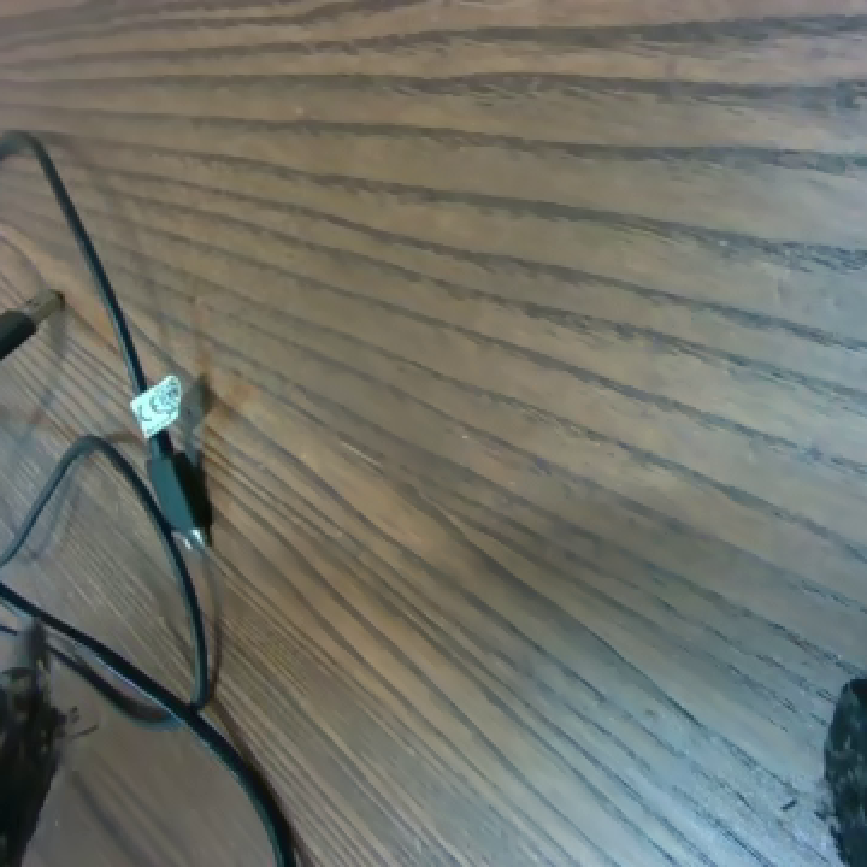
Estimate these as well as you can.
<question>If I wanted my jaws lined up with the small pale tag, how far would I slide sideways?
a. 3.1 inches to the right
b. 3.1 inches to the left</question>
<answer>b</answer>
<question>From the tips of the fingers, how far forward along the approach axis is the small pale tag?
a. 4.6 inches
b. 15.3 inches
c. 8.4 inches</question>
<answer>a</answer>
